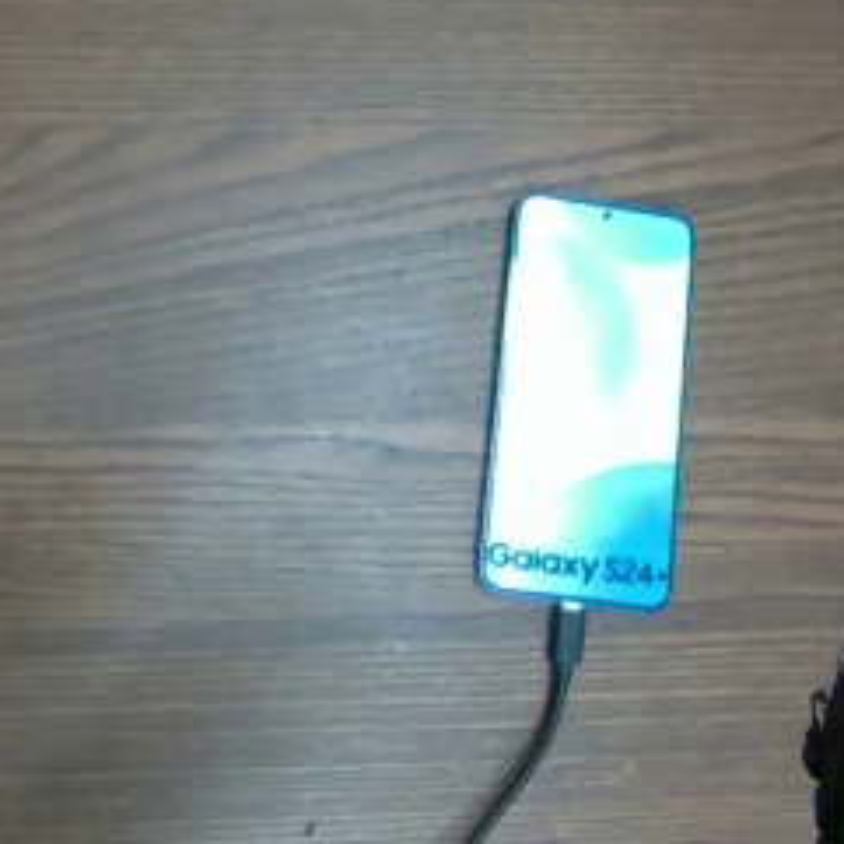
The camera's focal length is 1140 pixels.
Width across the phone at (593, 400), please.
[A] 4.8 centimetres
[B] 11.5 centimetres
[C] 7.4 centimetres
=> C
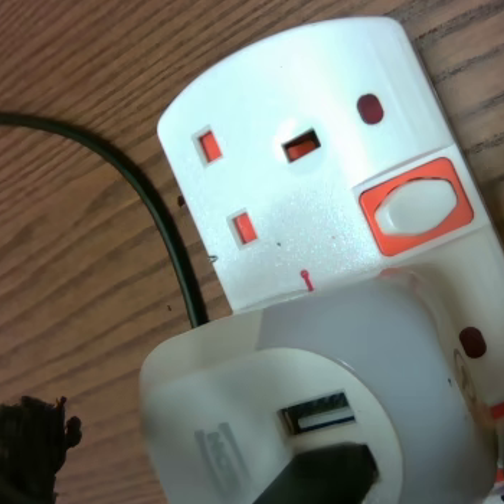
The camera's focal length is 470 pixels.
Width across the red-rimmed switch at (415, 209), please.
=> 2.1 centimetres.
